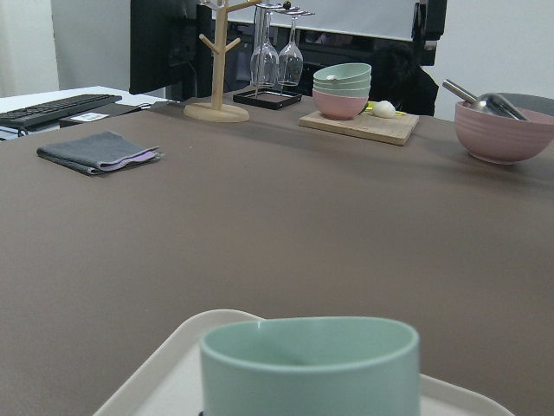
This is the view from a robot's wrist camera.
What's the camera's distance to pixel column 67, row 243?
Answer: 36.9 cm
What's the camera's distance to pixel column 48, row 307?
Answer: 29.1 cm
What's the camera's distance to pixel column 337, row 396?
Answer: 13.1 cm
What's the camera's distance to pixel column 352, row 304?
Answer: 33.3 cm
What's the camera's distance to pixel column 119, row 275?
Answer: 33.4 cm
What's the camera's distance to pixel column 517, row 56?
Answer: 202.8 cm
